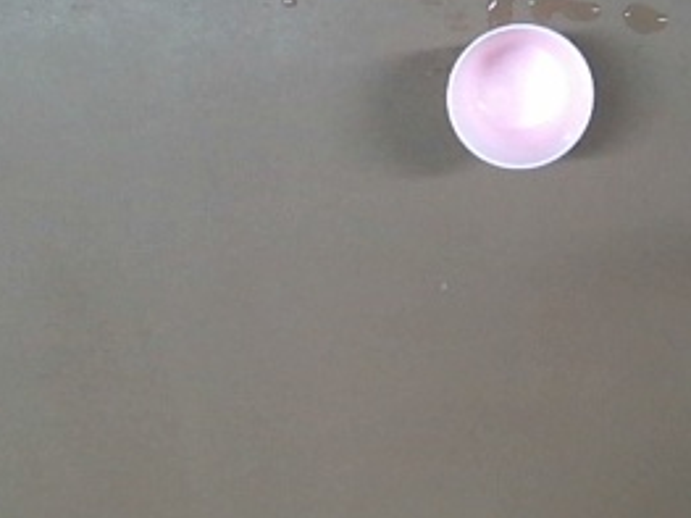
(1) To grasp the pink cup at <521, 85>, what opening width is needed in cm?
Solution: approximately 8.0 cm
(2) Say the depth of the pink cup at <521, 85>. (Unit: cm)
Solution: approximately 60.4 cm
